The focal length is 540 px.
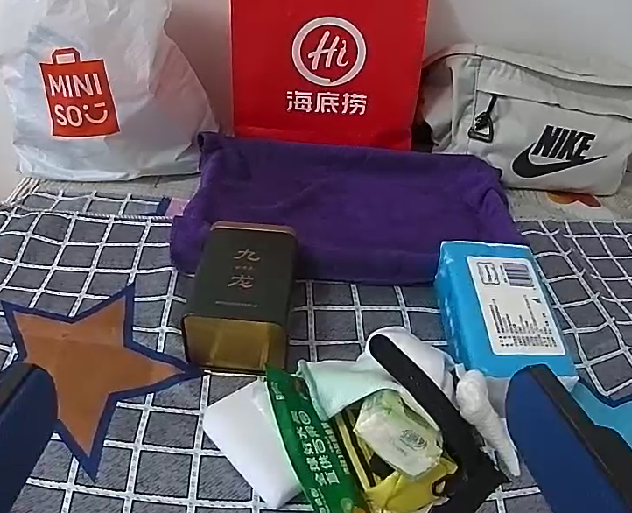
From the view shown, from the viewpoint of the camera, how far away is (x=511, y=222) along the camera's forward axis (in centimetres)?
56.3

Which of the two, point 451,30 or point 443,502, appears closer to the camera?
point 443,502

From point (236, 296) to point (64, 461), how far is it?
0.592 ft

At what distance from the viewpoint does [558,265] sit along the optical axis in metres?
0.56

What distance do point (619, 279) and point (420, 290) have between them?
0.25m

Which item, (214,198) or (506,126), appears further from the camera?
(506,126)

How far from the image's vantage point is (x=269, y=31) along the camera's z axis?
0.57 m

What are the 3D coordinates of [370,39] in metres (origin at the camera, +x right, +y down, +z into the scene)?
(0.065, -0.247, 0.582)

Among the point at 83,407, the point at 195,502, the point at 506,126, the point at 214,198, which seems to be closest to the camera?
the point at 195,502

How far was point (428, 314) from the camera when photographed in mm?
491

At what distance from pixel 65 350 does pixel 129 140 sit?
25.9 cm

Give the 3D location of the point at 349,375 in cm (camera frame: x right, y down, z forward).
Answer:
(2.3, 7.9, 35.3)

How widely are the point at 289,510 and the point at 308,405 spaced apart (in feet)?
0.24

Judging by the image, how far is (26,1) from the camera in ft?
1.48

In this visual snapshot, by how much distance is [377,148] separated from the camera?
662 millimetres

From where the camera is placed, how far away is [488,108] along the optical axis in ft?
2.11

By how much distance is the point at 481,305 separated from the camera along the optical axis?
42.1cm

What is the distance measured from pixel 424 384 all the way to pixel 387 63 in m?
0.40

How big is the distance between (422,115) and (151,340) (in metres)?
0.45

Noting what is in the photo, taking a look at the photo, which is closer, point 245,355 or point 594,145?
point 245,355

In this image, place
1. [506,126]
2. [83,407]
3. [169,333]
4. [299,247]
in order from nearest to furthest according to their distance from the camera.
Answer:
[83,407] → [169,333] → [299,247] → [506,126]

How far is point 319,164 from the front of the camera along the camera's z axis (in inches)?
25.89

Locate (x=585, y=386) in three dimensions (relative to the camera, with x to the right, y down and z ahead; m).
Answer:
(0.241, 0.119, 0.430)
